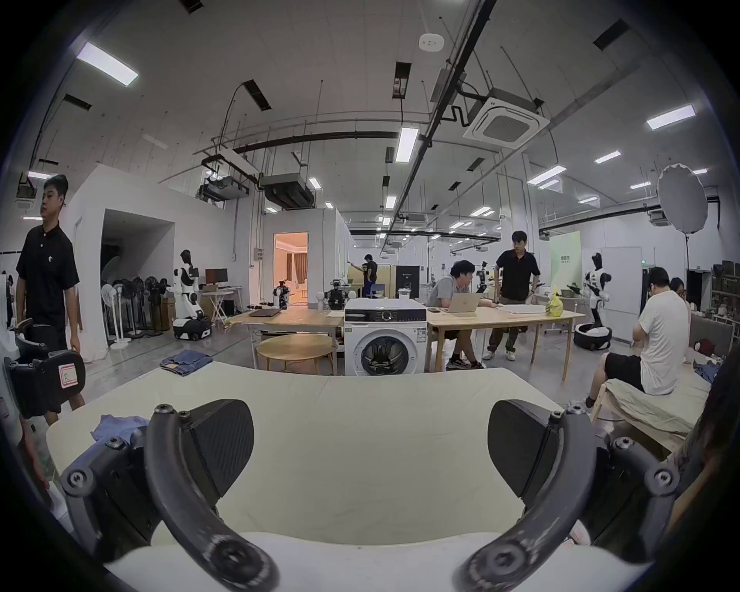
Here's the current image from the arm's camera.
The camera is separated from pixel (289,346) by 191 centimetres.
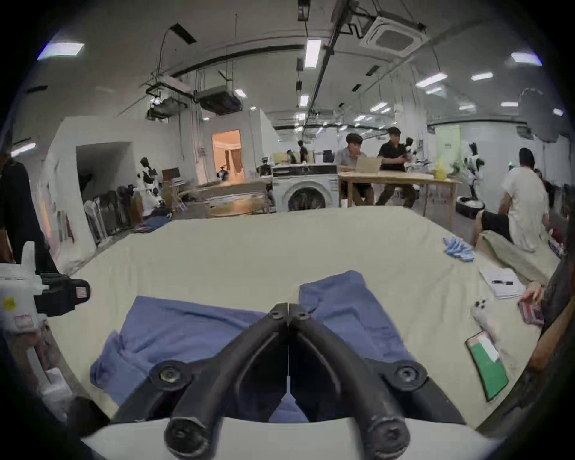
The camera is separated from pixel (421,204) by 304 centimetres.
